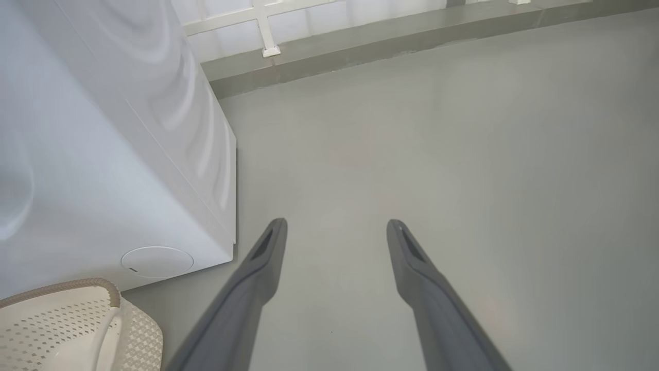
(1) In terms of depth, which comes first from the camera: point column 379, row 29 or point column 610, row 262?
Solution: point column 610, row 262
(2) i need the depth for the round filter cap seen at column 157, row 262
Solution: around 43.9 centimeters
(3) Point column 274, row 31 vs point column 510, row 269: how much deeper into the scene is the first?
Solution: around 66.1 centimeters
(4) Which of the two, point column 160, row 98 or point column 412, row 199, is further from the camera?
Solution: point column 412, row 199
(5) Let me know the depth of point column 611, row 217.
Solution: around 46.7 centimeters
